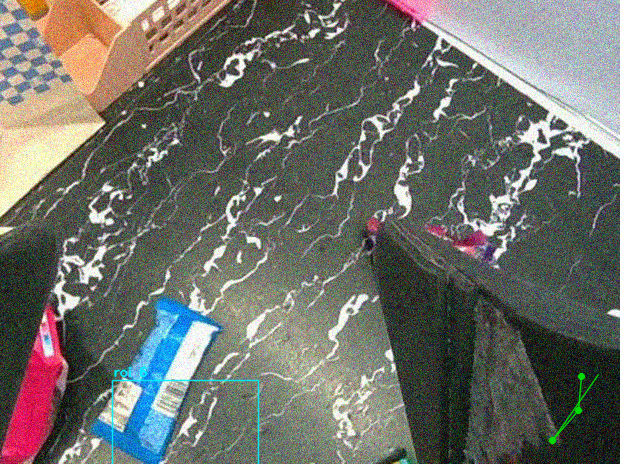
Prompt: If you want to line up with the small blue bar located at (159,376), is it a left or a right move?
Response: left

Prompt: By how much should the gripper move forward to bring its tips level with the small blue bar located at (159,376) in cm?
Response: 8.3

